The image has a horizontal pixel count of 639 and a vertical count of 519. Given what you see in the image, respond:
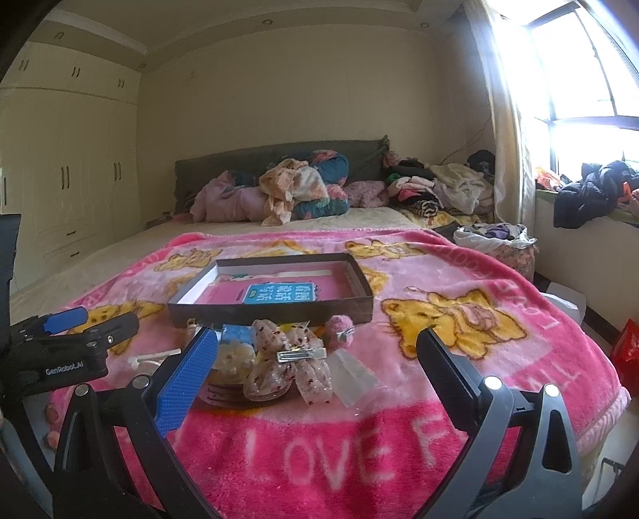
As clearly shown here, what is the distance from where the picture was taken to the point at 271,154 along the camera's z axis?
2.127 meters

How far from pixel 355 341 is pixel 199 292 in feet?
1.014

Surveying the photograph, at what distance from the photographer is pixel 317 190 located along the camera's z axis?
1.353 metres

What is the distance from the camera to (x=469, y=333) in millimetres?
275

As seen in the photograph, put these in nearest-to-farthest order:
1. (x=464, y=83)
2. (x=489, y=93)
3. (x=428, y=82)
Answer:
(x=489, y=93) < (x=464, y=83) < (x=428, y=82)

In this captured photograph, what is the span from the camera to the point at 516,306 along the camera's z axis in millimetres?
309

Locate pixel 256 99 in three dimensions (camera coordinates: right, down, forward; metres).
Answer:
(-0.633, -1.707, 2.100)

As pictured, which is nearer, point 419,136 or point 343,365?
point 343,365

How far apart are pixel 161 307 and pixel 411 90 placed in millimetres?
2797

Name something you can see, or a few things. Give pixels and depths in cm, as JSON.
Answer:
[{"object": "dotted bow clip", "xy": [291, 360], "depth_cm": 21.4}, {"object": "laundry bag", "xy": [495, 244], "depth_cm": 110.2}, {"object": "dark shallow box", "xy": [274, 311], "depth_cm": 31.8}]

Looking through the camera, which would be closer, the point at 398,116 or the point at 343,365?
the point at 343,365

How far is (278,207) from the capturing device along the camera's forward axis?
52.25 inches

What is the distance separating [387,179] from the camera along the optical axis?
1.877 metres

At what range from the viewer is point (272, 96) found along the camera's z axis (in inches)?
82.39

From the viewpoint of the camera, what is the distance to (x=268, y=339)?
231 millimetres

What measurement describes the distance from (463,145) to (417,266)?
2377 mm

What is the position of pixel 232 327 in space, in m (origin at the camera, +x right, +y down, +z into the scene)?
(-0.104, 0.080, 0.279)

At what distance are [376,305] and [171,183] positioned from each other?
2.846 metres
